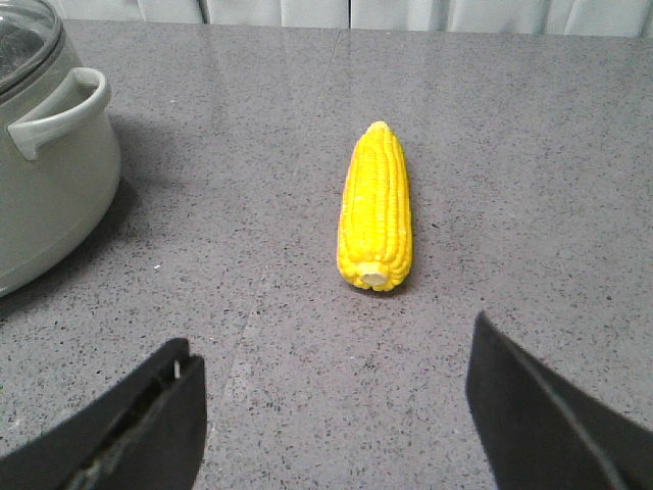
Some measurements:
What's the actual width across the corn at pixel column 374, row 234 in centimeters? Answer in a sentence. Answer: The span of the corn at pixel column 374, row 234 from edge to edge is 4.8 centimeters.
